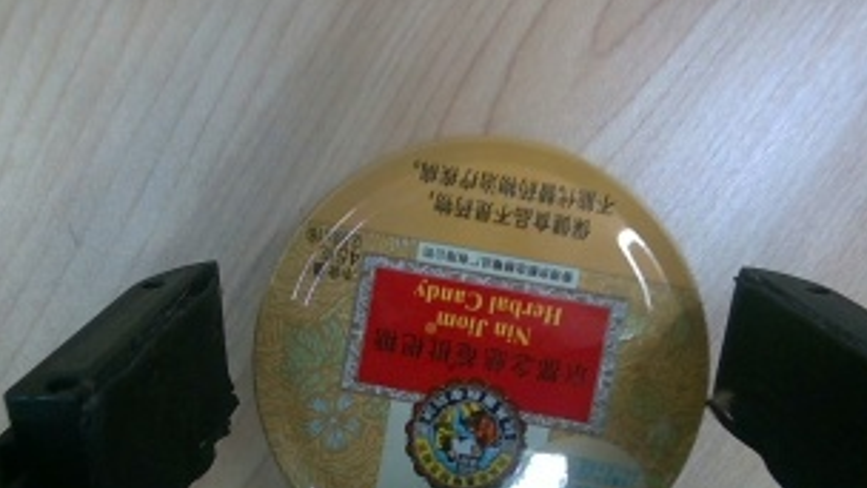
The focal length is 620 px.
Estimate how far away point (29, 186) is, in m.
0.12
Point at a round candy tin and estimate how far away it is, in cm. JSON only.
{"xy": [480, 329], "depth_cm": 9.5}
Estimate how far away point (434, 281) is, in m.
0.10
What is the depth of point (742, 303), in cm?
8.8
